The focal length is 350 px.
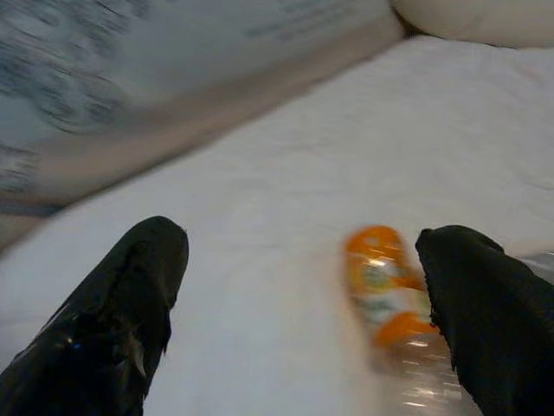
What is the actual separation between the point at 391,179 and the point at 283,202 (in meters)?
0.143

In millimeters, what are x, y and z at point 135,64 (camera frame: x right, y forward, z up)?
(-180, 443, 178)

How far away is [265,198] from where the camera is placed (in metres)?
0.413

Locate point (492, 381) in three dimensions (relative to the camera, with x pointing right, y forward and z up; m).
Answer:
(0.043, 0.069, -0.035)

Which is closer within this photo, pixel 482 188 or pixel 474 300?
pixel 474 300

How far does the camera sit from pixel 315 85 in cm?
69.7

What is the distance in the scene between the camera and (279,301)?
11.65 inches

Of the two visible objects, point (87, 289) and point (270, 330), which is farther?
point (270, 330)

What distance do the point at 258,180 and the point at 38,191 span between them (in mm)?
256

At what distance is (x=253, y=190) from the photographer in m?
0.430

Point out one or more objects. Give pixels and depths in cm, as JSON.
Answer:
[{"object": "orange-capped bottle", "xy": [381, 290], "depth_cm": 25.7}]

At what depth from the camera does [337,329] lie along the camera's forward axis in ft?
0.894

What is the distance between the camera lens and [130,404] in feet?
0.214

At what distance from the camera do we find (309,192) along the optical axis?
16.48 inches

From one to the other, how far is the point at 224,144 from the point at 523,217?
1.304 feet

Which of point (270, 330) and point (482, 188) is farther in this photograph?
point (482, 188)

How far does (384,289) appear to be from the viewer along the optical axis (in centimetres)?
25.7
